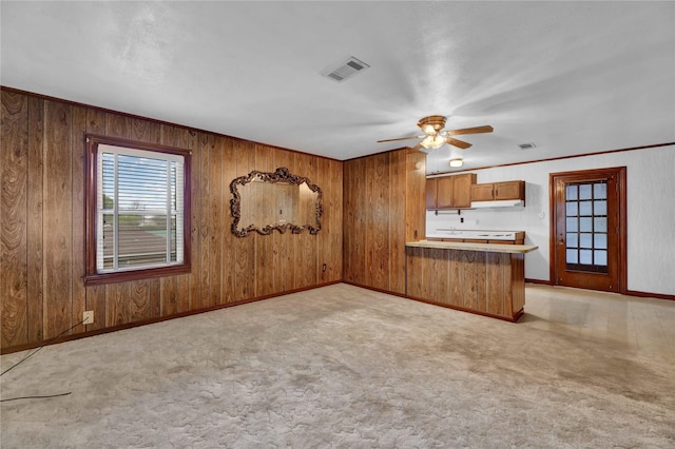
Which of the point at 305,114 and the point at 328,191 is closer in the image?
the point at 305,114

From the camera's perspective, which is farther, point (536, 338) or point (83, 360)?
point (536, 338)

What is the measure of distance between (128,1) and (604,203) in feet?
22.3

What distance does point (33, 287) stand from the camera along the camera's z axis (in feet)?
9.53

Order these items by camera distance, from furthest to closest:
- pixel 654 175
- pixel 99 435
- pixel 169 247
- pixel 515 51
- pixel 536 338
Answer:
1. pixel 654 175
2. pixel 169 247
3. pixel 536 338
4. pixel 515 51
5. pixel 99 435

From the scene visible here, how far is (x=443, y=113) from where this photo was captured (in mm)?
3322

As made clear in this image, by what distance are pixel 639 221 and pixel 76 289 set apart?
7.81 m

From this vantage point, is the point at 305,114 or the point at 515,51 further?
the point at 305,114

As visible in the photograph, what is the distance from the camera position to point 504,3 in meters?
1.68

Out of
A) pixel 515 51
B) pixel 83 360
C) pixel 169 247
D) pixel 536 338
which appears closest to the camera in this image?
pixel 515 51

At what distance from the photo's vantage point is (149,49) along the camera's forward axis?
2145 millimetres

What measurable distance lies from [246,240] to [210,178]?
1.02 m

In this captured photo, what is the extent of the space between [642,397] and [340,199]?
4631 millimetres

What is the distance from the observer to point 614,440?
5.57 ft

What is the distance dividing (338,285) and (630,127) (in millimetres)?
4773

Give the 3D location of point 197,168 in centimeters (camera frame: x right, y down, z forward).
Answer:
(-185, -75, 400)

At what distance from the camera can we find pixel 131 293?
11.3ft

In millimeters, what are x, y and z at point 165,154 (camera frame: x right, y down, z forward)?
(-2124, -864, 3709)

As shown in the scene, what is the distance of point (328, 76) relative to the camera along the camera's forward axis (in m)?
2.53

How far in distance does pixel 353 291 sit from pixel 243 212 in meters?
2.26

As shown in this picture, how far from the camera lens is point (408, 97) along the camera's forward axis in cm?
292

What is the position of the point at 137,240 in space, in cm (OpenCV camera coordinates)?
(-234, 19, 353)

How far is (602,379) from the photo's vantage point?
232cm
